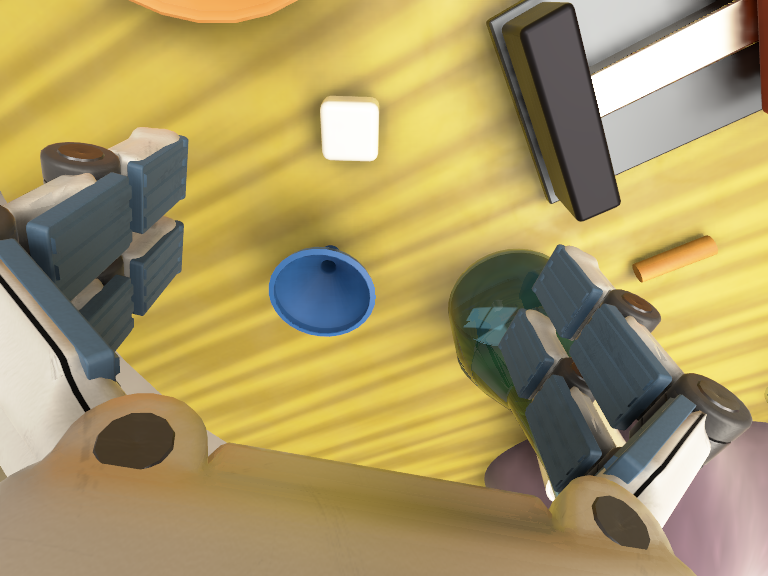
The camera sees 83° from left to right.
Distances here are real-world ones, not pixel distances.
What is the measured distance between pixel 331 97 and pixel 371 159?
4.9cm

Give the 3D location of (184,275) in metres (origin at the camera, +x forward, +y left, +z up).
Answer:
(0.391, 0.180, 0.011)

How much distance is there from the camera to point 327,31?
0.935 ft

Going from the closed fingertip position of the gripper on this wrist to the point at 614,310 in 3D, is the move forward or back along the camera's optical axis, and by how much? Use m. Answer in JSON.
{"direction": "back", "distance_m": 0.033}

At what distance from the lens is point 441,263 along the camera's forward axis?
38.4 centimetres

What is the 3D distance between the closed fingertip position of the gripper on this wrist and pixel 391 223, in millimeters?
219

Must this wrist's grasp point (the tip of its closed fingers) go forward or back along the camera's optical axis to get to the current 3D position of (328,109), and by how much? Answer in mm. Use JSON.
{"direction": "forward", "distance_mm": 138}

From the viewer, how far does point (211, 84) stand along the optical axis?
0.993 ft

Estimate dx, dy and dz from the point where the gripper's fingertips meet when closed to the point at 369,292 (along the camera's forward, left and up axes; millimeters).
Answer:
(172, 5, -14)

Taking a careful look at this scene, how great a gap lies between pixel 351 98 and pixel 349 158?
1.55 inches

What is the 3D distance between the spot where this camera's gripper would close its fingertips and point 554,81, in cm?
17.7

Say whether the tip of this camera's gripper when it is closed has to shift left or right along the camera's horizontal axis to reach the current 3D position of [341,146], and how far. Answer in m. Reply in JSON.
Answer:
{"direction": "left", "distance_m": 0.024}

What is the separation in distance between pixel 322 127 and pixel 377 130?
37 millimetres

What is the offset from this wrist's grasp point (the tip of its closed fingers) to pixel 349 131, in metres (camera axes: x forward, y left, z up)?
(0.145, 0.018, 0.095)

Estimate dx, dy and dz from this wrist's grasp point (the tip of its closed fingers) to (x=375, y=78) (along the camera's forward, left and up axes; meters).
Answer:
(0.152, 0.000, 0.135)

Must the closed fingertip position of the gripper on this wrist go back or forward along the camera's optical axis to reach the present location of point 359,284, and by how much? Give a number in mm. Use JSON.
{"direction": "forward", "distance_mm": 191}

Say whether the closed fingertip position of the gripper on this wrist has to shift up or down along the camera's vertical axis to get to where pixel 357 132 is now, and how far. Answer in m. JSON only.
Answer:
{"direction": "up", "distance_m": 0.095}

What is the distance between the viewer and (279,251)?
0.377 meters

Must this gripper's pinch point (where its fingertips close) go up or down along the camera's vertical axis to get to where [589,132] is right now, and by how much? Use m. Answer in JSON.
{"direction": "up", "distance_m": 0.083}

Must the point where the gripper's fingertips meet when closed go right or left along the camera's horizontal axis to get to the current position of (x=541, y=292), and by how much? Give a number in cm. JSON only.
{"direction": "right", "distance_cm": 6.0}
